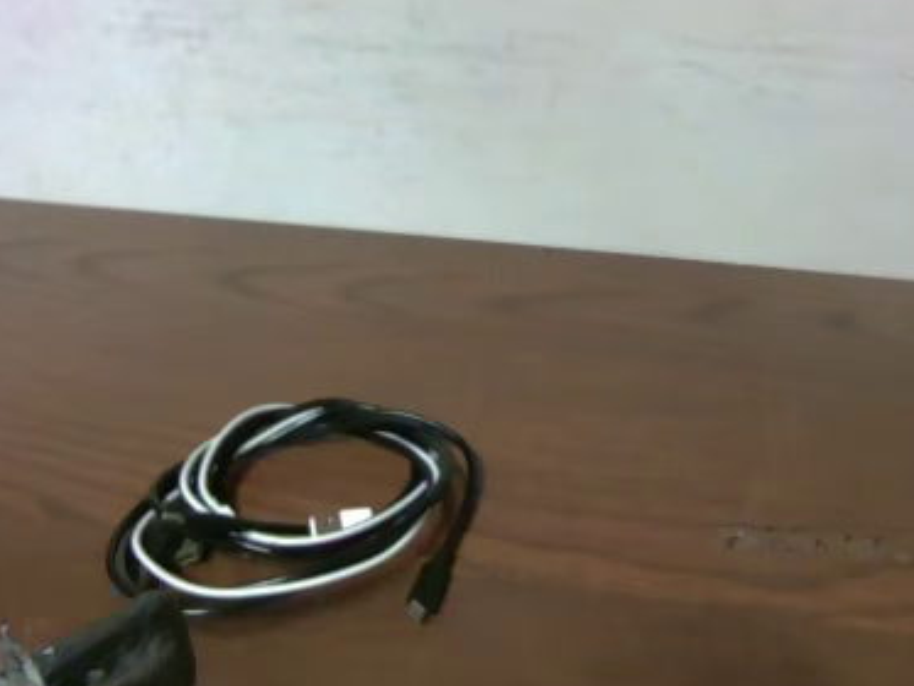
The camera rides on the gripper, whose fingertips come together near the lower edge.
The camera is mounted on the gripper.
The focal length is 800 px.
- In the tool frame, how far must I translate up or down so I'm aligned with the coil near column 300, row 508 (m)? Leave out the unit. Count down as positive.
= 0.125
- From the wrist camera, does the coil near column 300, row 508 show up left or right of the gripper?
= left
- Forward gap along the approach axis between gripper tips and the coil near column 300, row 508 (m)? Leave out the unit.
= 0.229
